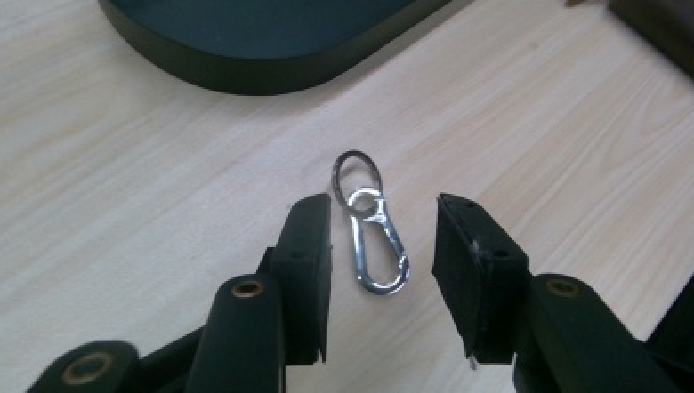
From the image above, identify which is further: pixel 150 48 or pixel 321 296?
pixel 150 48

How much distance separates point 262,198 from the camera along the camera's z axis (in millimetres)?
170

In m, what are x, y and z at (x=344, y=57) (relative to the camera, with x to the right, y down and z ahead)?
(-0.001, -0.064, 0.179)

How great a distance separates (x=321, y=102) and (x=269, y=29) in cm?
4.6

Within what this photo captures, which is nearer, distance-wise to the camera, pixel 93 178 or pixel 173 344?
pixel 173 344

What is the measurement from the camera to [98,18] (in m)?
0.176

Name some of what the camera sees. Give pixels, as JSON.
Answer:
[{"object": "keyring", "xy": [372, 242]}]

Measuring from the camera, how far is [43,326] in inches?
5.57

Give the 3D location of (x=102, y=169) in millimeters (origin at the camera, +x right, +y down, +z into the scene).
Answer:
(-102, -11, 160)

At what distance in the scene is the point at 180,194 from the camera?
163 millimetres

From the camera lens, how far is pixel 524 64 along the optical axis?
219mm

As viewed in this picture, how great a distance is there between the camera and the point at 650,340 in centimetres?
19.0

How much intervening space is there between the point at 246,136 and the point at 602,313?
150 mm

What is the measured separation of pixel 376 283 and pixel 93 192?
0.123 m

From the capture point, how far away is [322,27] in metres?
0.199

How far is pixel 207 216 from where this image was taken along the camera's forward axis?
16.3 centimetres

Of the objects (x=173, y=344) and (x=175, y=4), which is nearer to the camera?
(x=173, y=344)
